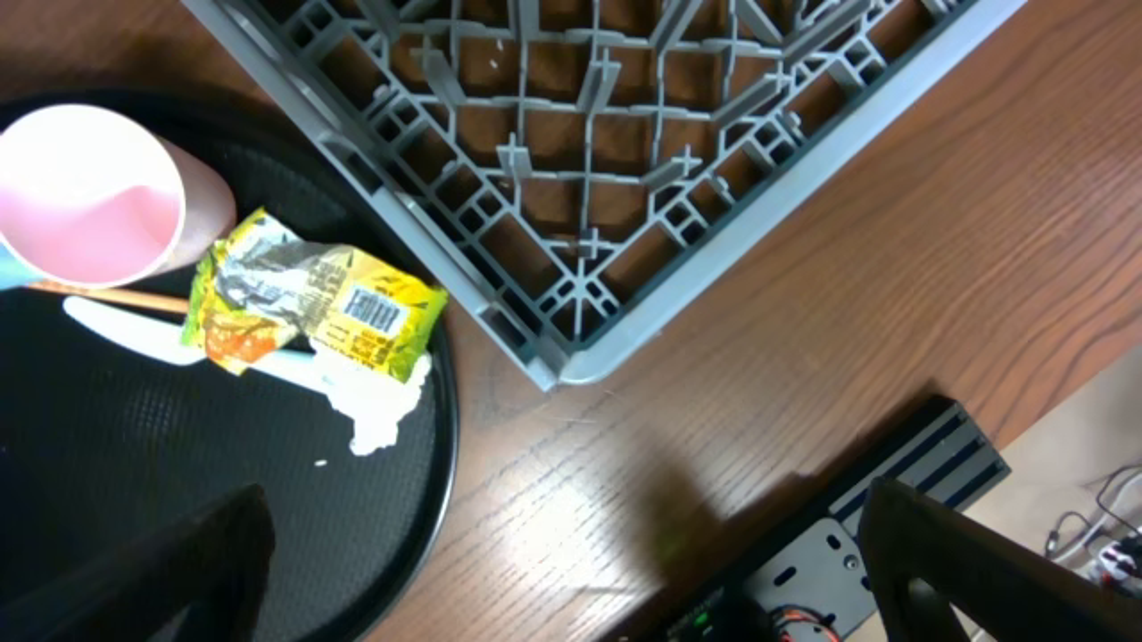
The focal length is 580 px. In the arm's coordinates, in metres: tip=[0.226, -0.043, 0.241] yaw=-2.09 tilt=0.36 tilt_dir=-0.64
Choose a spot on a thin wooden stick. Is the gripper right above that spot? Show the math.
Thin wooden stick: pixel (175, 309)
Going straight down, the gripper lands at: (551, 372)
Gap right in the picture ≈ -0.212 m
Gap up in the picture ≈ 0.020 m
Picture right, in the arm's axes = (cos(yaw), sin(yaw)) = (cos(-2.09), sin(-2.09)) = (-0.496, -0.868)
Picture up, in the arm's axes = (-sin(yaw), cos(yaw)) = (0.868, -0.496)
Move = gap right × picture right + gap up × picture up = -0.212 × (-0.496, -0.868) + 0.020 × (0.868, -0.496) = (0.123, 0.174) m
Target = tip + move = (0.226, -0.043) + (0.123, 0.174) = (0.349, 0.131) m
Distance to move = √(0.123² + 0.174²) = 0.213 m
Lined up (within 0.02 m)? 0.213 ≥ 0.02, so no
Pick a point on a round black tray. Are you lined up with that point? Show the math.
Round black tray: pixel (136, 436)
Going straight down, the gripper lands at: (551, 372)
Gap right in the picture ≈ -0.244 m
Gap up in the picture ≈ -0.055 m
Picture right, in the arm's axes = (cos(yaw), sin(yaw)) = (cos(-2.09), sin(-2.09)) = (-0.496, -0.868)
Picture up, in the arm's axes = (-sin(yaw), cos(yaw)) = (0.868, -0.496)
Move = gap right × picture right + gap up × picture up = -0.244 × (-0.496, -0.868) + (-0.055) × (0.868, -0.496) = (0.073, 0.239) m
Target = tip + move = (0.226, -0.043) + (0.073, 0.239) = (0.299, 0.196) m
Distance to move = √(0.073² + 0.239²) = 0.250 m
Lined up (within 0.02 m)? 0.250 ≥ 0.02, so no
